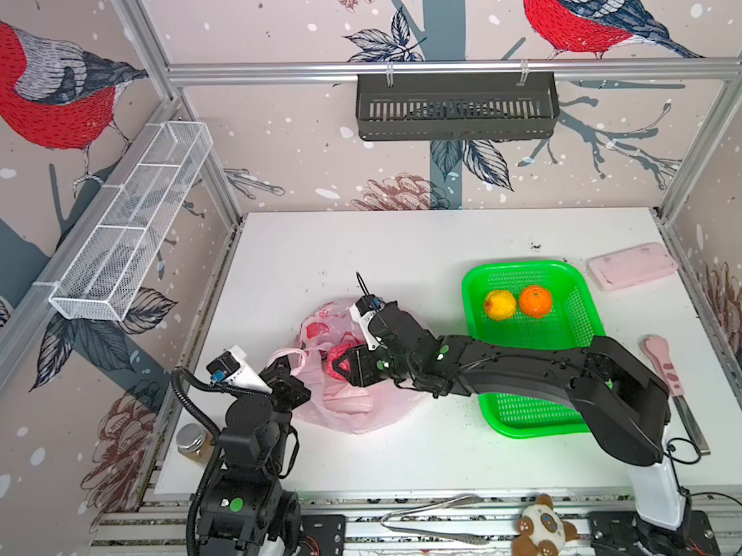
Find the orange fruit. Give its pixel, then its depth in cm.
(535, 300), 98.7 cm
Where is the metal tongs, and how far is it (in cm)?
(464, 500), 78.2 cm
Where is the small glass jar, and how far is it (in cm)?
(194, 436), 75.0 cm
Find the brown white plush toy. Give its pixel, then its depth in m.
(543, 532), 0.725 m
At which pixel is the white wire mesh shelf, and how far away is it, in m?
(101, 273), 0.722 m
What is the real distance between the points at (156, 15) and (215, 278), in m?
0.608
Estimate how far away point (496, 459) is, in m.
0.841
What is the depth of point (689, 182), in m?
1.194
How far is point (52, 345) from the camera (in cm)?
69.0
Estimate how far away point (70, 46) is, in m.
0.739
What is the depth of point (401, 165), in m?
1.192
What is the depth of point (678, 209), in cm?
124.9
